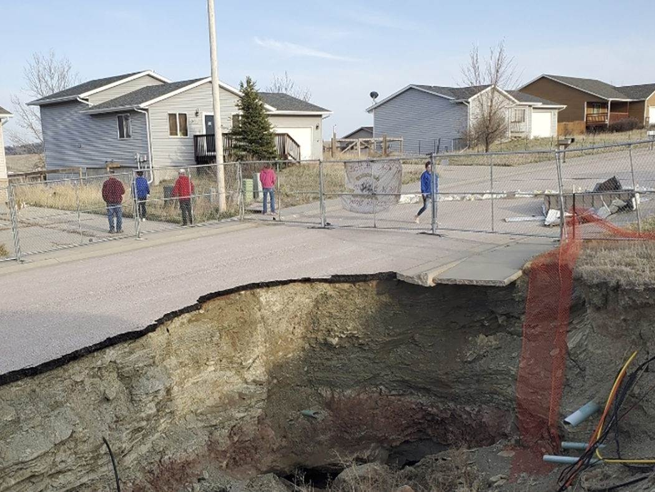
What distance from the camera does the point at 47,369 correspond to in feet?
22.2

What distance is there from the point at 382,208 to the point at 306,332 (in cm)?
689

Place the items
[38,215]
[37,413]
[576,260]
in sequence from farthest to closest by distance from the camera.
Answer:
[38,215], [576,260], [37,413]

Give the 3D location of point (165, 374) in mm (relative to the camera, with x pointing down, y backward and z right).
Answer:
(1677, -7855, -2119)

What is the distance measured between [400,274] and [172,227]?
831 centimetres

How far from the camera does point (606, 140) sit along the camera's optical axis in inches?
1603

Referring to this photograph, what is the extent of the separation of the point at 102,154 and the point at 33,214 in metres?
13.0

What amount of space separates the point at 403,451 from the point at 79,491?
512cm

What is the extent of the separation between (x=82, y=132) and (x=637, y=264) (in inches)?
1218

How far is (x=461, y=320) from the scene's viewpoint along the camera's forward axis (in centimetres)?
961

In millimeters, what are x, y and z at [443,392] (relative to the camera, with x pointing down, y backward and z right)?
(2273, -9584, 1799)

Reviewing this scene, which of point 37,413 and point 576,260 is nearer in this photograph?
point 37,413

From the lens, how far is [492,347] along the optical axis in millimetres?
9281

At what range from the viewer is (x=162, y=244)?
1418cm

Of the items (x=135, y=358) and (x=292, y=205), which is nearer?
(x=135, y=358)

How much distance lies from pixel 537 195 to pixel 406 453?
23.6 ft

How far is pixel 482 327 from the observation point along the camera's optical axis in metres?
9.46

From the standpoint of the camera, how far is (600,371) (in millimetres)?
8026

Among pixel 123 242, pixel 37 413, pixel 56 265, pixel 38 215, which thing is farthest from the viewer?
pixel 38 215

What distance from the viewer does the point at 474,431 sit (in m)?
9.29

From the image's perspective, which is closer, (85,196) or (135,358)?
(135,358)

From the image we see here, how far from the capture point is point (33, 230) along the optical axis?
16.5 metres

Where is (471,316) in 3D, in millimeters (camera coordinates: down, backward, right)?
(1092, -9558, 2225)
